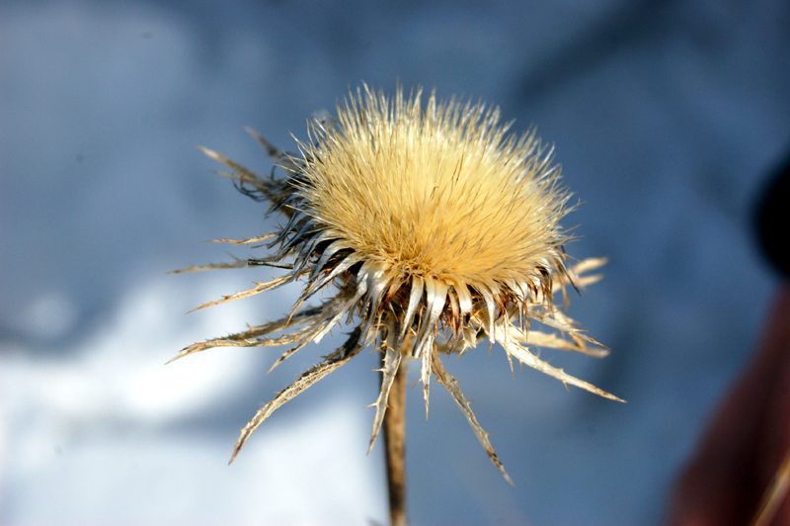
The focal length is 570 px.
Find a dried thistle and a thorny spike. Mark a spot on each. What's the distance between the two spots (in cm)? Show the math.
Dried thistle: pixel (415, 244), depth ≈ 5.0 cm
Thorny spike: pixel (467, 412), depth ≈ 4.9 cm
Gap across the image ≈ 1.5 cm
Depth gap = 5.0 − 4.9 = 0.1 cm
Straight-line distance = √(gap across the image² + depth gap²) = √(1.5² + 0.1²) = 1.5 cm
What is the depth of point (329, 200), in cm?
5.3
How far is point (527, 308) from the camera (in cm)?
5.3
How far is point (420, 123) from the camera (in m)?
0.060
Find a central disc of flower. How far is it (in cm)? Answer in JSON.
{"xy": [435, 190], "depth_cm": 5.2}
